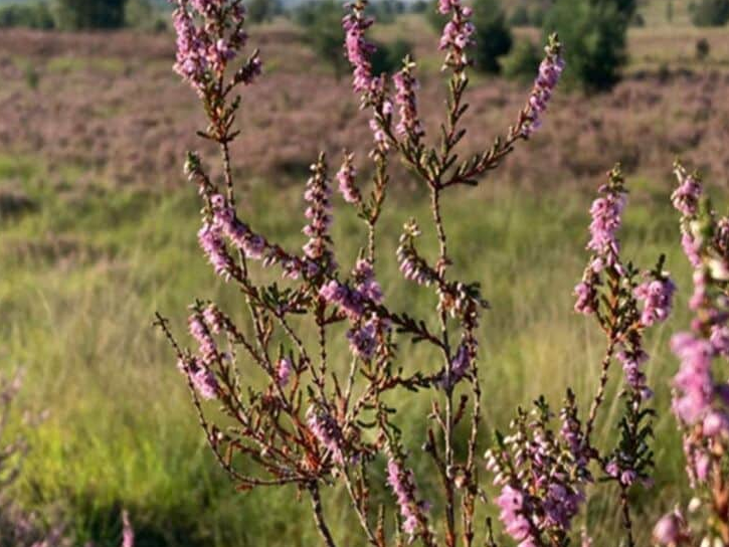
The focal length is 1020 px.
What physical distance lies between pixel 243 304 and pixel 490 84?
26.0 meters

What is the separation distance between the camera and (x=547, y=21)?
36777mm

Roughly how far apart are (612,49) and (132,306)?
985 inches

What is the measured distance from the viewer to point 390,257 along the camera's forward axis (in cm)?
1128

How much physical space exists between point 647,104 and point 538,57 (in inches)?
172

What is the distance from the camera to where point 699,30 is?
60682 millimetres

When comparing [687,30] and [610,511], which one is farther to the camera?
[687,30]

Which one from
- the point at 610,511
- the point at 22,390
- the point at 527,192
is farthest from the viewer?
the point at 527,192

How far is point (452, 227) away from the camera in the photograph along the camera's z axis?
1349cm

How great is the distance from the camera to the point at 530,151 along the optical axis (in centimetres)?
2012

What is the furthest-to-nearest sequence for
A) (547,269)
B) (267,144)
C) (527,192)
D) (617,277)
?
1. (267,144)
2. (527,192)
3. (547,269)
4. (617,277)

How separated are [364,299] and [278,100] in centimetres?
2772

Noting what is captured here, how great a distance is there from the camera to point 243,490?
1739 millimetres

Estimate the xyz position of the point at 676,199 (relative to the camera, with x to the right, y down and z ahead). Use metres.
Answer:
(0.51, -0.12, 1.65)

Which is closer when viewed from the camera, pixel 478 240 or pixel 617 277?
pixel 617 277

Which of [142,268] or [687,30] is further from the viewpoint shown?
[687,30]

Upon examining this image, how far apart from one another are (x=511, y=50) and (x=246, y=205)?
85.4 ft

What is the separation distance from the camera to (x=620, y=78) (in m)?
30.7

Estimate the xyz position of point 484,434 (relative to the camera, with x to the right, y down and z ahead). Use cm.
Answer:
(64, 86, 548)

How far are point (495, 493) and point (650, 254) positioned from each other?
6.29 m

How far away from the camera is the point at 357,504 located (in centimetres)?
172

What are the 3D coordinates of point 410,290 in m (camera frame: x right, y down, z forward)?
(0.45, 0.16, 9.82)

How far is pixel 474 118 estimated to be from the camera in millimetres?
24608
